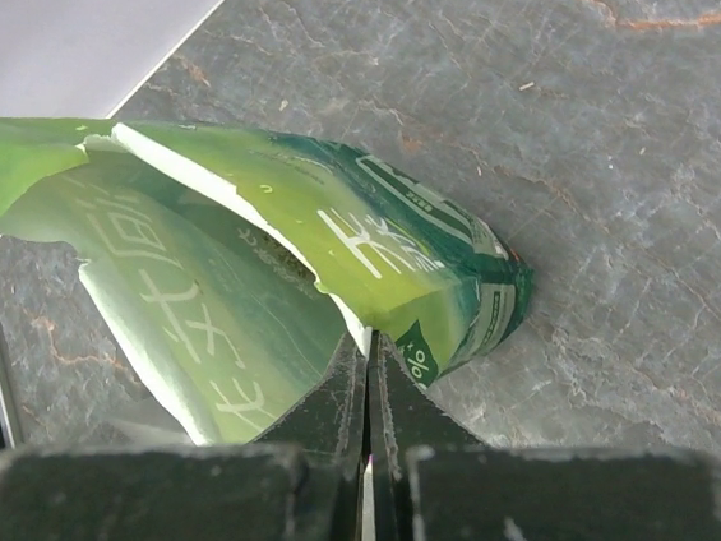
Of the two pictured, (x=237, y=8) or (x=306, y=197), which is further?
(x=237, y=8)

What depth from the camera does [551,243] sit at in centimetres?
33.7

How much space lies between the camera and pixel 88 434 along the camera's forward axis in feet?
1.572

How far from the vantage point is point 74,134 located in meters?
0.153

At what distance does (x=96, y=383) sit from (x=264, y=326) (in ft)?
1.212

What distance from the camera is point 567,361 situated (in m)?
0.317

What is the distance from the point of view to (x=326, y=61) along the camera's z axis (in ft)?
1.483

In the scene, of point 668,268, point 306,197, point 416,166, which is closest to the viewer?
point 306,197

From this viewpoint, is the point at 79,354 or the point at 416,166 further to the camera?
the point at 79,354

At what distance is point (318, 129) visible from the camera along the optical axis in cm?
43.9

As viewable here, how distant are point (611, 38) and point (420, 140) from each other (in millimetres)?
139

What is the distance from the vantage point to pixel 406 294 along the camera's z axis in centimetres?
15.8

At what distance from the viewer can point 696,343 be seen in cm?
29.0

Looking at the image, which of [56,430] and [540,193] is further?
[56,430]

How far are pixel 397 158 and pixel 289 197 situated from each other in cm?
25.7

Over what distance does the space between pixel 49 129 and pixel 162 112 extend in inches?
15.90

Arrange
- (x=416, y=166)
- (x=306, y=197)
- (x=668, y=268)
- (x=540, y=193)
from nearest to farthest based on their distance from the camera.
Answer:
1. (x=306, y=197)
2. (x=668, y=268)
3. (x=540, y=193)
4. (x=416, y=166)

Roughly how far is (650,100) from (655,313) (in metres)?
0.131

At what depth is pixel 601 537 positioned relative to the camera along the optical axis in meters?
0.030

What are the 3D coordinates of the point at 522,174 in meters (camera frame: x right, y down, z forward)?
(0.105, -0.062, 0.355)

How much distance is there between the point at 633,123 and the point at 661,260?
88mm

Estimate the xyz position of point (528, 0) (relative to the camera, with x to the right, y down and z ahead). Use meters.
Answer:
(0.118, -0.188, 0.381)

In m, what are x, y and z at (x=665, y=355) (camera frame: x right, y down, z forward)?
(0.168, 0.047, 0.295)
